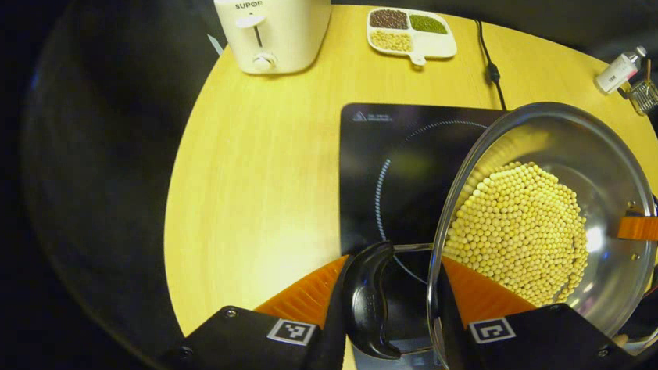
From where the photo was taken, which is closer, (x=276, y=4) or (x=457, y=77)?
(x=276, y=4)

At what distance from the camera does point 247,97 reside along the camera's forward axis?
1.109ft

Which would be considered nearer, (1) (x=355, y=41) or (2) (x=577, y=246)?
(2) (x=577, y=246)

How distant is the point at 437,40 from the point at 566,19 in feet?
1.219

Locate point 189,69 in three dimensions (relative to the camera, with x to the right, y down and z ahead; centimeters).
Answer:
(-38.5, -30.5, 50.8)

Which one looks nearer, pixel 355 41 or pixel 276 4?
pixel 276 4

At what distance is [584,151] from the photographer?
0.449 feet

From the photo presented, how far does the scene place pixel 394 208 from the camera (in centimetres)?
23.3

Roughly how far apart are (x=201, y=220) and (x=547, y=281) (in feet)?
1.261

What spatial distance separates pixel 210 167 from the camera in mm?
310

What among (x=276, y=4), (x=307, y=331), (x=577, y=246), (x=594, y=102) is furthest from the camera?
(x=594, y=102)

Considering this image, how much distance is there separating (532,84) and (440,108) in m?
0.276

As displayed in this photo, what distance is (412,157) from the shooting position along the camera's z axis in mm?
243

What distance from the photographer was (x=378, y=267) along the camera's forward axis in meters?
0.130

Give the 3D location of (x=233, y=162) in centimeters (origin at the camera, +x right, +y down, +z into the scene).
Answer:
(-12.6, -2.9, 31.0)

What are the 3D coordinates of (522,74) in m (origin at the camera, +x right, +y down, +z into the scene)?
(0.355, -0.233, 0.321)

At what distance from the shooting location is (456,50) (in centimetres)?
32.8

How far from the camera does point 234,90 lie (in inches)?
13.53

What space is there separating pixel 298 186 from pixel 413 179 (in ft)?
0.432

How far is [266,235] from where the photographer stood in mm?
280

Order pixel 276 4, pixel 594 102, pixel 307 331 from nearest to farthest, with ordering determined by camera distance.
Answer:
pixel 307 331 < pixel 276 4 < pixel 594 102

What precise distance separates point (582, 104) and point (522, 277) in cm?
48.2

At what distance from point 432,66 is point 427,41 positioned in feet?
0.201
